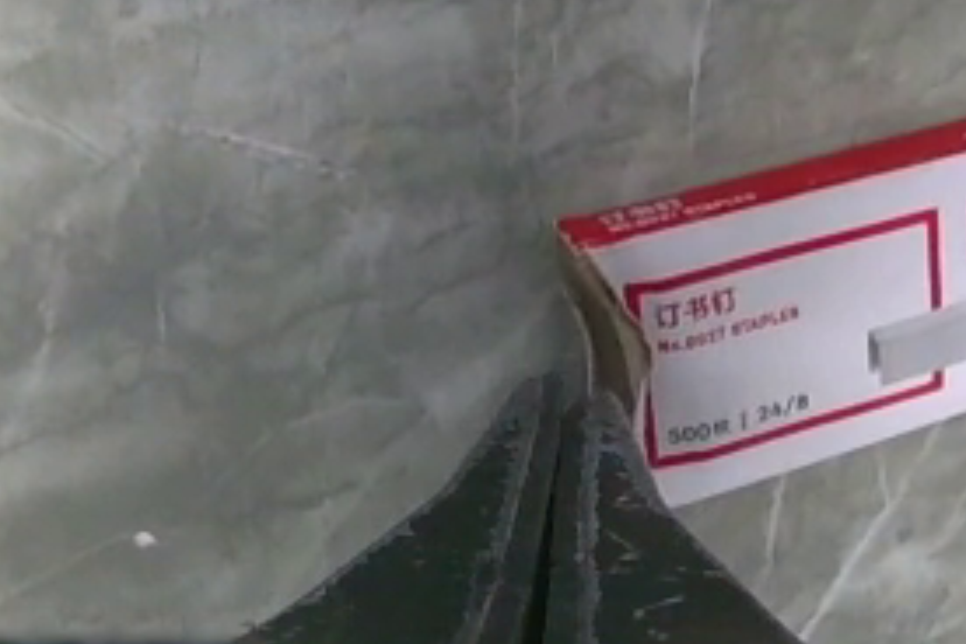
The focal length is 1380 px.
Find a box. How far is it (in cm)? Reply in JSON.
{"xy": [796, 313], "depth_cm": 17.4}
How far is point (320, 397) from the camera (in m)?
0.168
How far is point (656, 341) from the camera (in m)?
0.168
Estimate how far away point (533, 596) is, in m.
0.090
